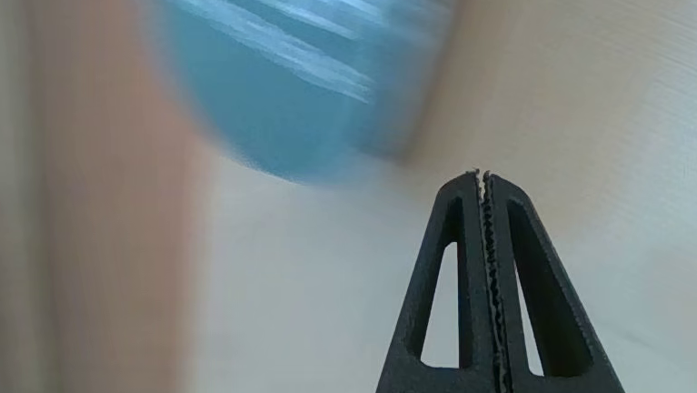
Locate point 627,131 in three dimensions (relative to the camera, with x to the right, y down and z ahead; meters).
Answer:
(0.063, -0.015, 0.126)

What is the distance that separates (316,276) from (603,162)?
12.1 cm

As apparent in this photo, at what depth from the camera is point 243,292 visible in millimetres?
263

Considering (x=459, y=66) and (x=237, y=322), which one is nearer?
(x=459, y=66)

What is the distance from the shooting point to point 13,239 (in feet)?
1.97

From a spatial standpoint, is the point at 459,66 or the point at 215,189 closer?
the point at 459,66

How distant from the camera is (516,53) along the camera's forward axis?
0.14m

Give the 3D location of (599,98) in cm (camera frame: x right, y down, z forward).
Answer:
(5.7, -2.2, 12.8)

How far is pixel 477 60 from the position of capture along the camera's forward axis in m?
0.15

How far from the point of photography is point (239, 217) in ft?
0.81

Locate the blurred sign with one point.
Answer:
[293, 57]

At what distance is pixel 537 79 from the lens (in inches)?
5.43

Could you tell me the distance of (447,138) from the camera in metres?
0.16

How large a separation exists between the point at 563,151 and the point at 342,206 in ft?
0.28

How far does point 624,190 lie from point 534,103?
3.0cm

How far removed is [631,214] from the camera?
0.13 m

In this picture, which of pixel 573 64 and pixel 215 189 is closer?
pixel 573 64
